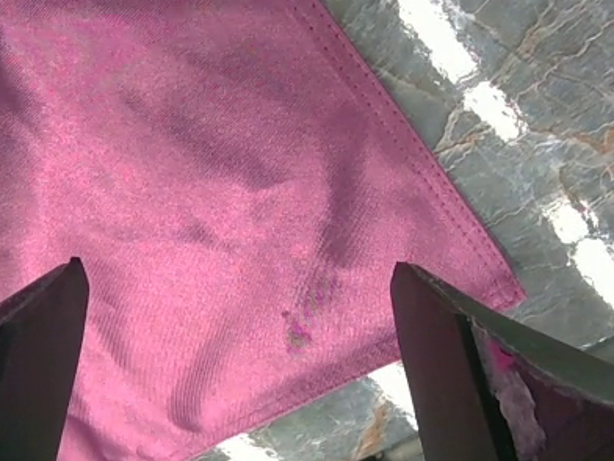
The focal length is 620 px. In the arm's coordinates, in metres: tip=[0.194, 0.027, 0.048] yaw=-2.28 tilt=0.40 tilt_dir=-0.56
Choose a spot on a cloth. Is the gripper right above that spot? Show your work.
Cloth: pixel (38, 49)
Spot straight below the gripper: (247, 197)
Error right in the image: about -0.057 m
Error up in the image: about 0.045 m
Image right, in the arm's axes = (cos(yaw), sin(yaw)) = (cos(-2.28), sin(-2.28)) = (-0.651, -0.759)
Image up, in the arm's axes = (-sin(yaw), cos(yaw)) = (0.759, -0.651)
Move = error right * image right + error up * image up = -0.057 * (-0.651, -0.759) + 0.045 * (0.759, -0.651) = (0.071, 0.014) m
Target = tip + move = (0.194, 0.027) + (0.071, 0.014) = (0.265, 0.041) m
Distance to move = sqrt(0.071^2 + 0.014^2) = 0.072 m
Lined up (within 0.02 m)? 0.072 >= 0.02, so no
